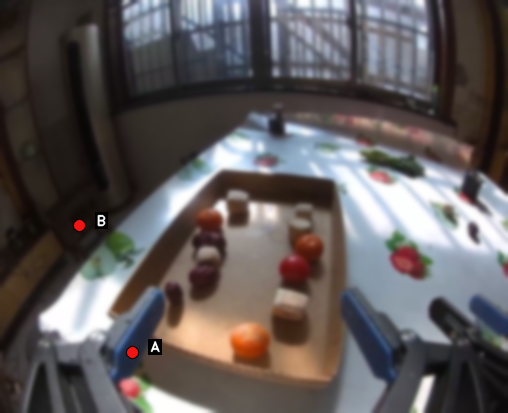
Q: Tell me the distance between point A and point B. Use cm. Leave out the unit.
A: 194.9
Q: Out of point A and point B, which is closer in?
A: point A
